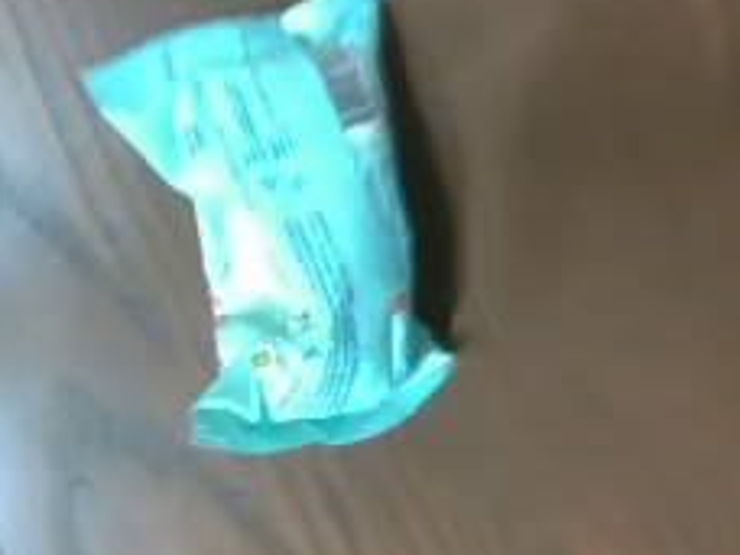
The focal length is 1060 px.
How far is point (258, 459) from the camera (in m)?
0.320
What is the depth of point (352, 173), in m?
0.267
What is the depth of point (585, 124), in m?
0.309
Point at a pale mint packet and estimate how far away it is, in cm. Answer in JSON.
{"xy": [241, 98], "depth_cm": 26.4}
